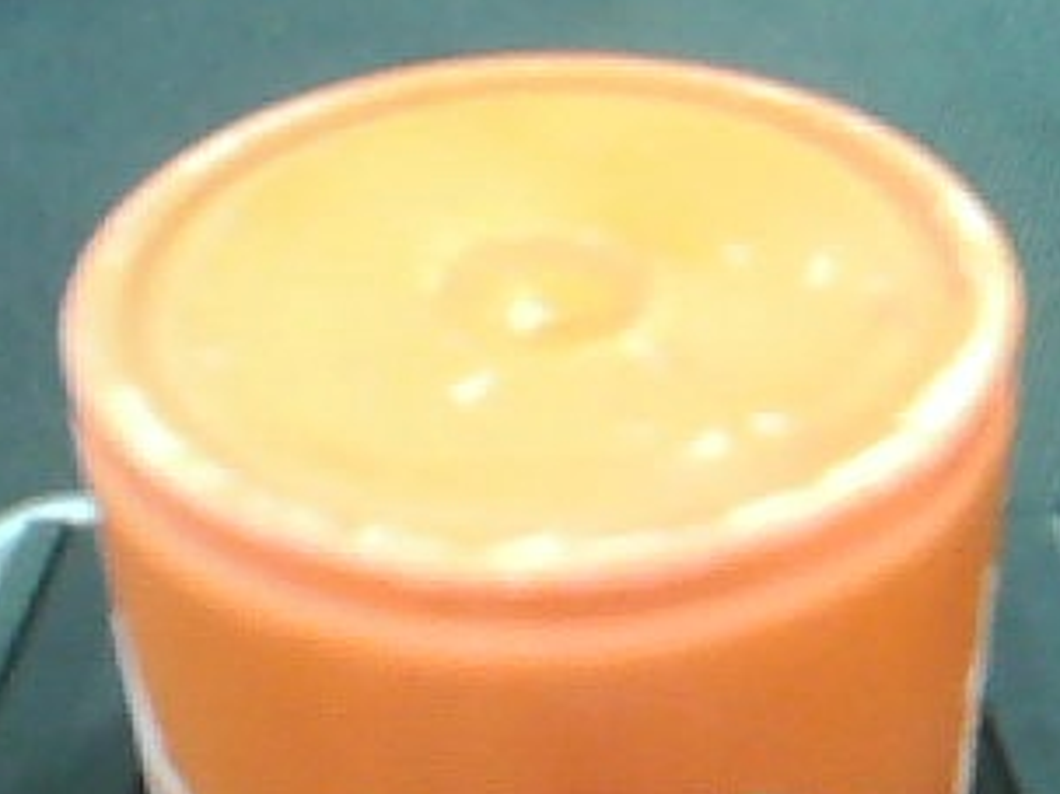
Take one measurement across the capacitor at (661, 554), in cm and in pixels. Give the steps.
Physical size ≈ 3.7 cm
Edges: (106, 554), (995, 554)
Size in pixels = 995 - 106 = 889 px
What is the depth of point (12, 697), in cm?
8.6
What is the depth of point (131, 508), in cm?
6.9
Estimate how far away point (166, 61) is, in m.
0.446
